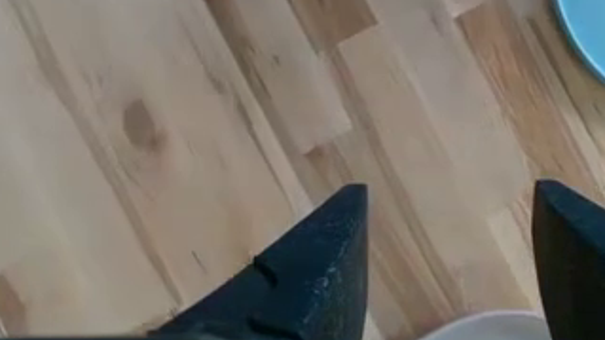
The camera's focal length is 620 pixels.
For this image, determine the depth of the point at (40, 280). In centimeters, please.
~37.3 centimeters
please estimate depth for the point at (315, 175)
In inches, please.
~14.7 inches
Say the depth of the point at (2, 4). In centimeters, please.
~37.4 centimeters
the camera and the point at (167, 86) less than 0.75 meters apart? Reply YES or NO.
YES
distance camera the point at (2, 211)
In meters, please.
~0.373 meters
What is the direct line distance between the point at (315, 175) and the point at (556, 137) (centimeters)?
~15.5 centimeters
